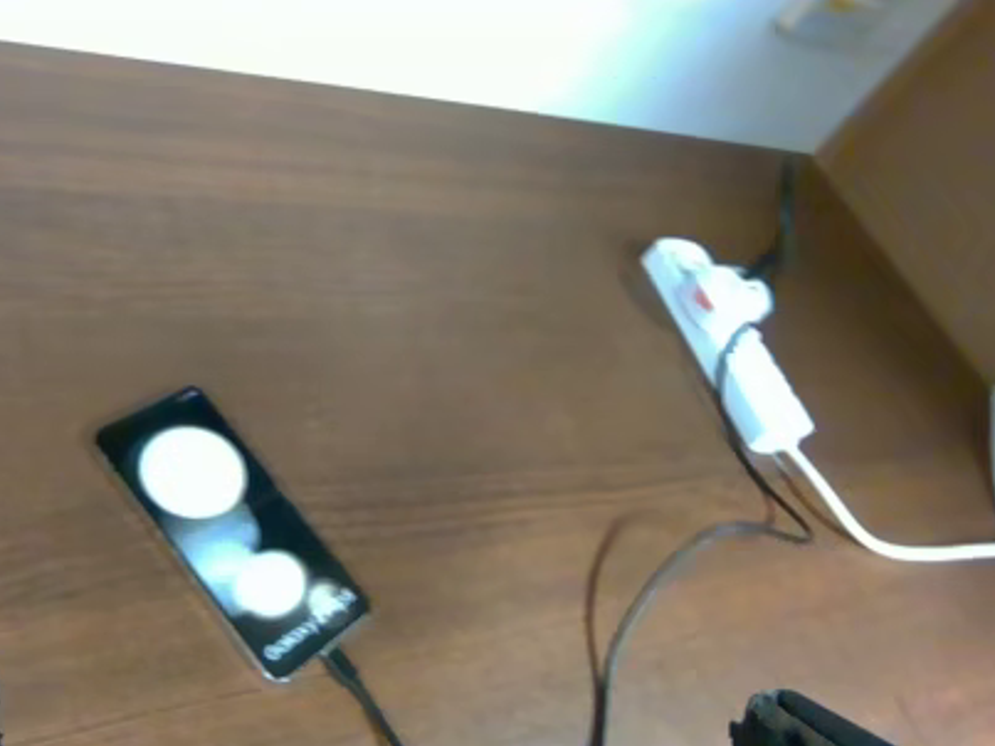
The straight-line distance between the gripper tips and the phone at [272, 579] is 33 centimetres.
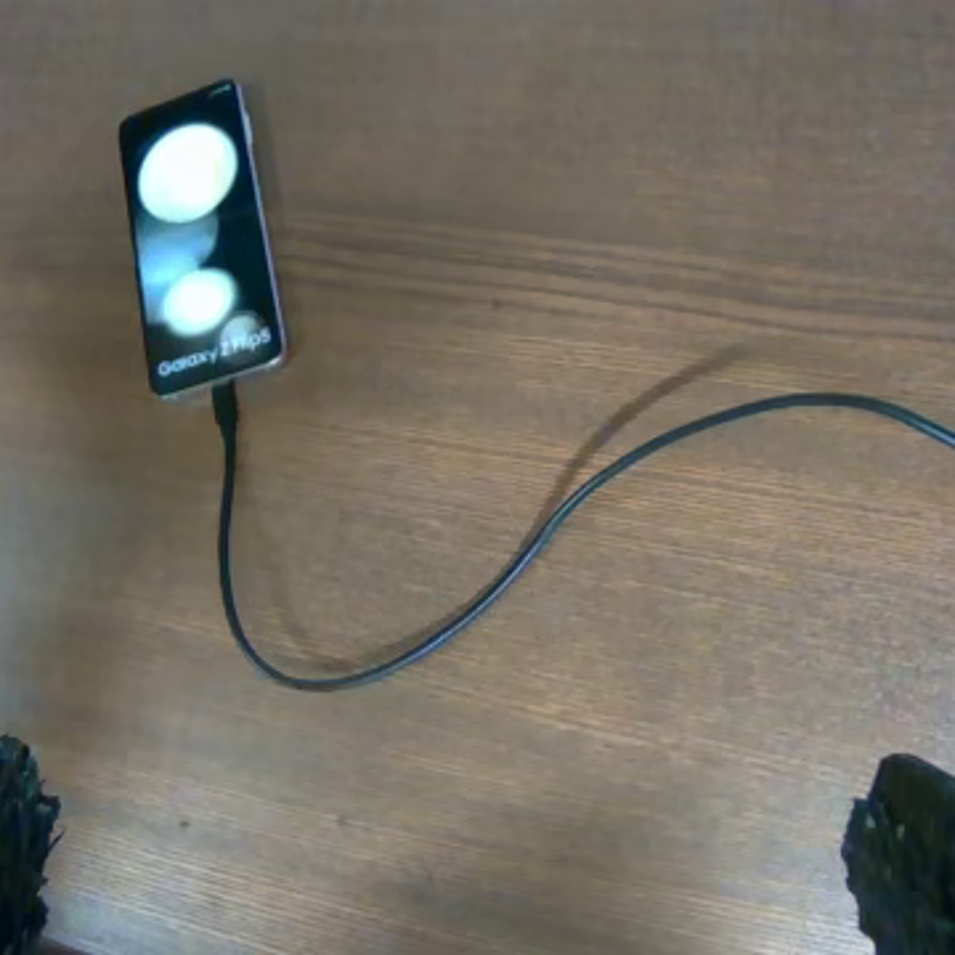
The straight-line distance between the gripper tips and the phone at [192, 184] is 41 centimetres.
